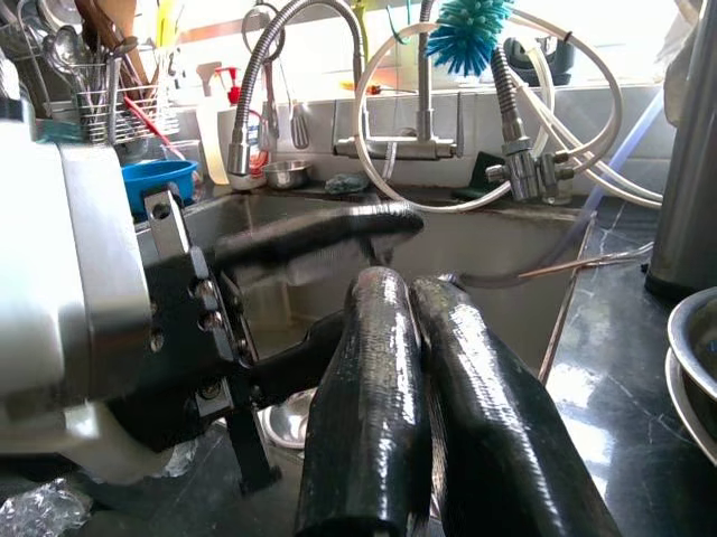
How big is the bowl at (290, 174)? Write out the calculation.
True size ≈ 7.4 cm
Opposite edges: (265, 176), (308, 173)
Apparent size = √((308 − 265)² + (176 − 173)²) = 43 px
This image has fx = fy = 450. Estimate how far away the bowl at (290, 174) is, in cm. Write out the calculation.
Distance from the camera = focal length × true size ÷ apparent size = 450 × 7.4 ÷ 43 = 77.4 cm
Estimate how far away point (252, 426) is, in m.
0.148
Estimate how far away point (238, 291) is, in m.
0.160
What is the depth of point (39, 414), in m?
0.085
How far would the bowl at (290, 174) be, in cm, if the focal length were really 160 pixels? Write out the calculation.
Distance from the camera = focal length × true size ÷ apparent size = 160 × 7.4 ÷ 43 = 27.5 cm
